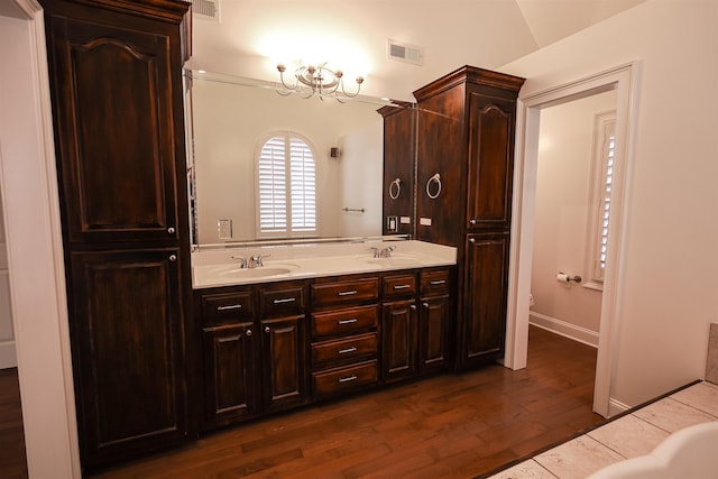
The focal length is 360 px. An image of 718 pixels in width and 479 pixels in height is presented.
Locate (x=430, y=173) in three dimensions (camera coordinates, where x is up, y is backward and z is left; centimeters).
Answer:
(55, -295, -59)

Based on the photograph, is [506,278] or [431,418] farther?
[506,278]

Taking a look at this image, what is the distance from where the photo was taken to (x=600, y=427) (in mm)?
1427

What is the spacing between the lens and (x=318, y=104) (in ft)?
8.89

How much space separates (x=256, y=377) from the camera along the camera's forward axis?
207cm

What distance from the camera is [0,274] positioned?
2.81m

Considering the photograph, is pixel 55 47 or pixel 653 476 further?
pixel 55 47

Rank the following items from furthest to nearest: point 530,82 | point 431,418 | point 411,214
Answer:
point 411,214 → point 530,82 → point 431,418

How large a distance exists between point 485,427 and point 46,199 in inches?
99.1

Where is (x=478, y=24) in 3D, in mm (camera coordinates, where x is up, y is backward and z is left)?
(2033, -3355, -1128)

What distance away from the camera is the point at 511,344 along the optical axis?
287cm

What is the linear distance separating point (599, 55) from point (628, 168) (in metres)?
0.76

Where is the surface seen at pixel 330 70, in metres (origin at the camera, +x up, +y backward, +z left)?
(1.30, -2.72, 0.22)

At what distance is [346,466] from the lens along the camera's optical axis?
182 centimetres

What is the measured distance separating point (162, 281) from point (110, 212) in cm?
39

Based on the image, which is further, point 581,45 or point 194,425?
point 581,45

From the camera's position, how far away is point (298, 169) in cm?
270

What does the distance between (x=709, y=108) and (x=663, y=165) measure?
0.31 metres

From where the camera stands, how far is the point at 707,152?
1738 millimetres

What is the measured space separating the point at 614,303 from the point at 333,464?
1849mm

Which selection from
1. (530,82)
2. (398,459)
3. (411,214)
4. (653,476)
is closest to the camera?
(653,476)

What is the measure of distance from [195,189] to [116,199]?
0.69 m

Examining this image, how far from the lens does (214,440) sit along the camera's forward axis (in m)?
2.00
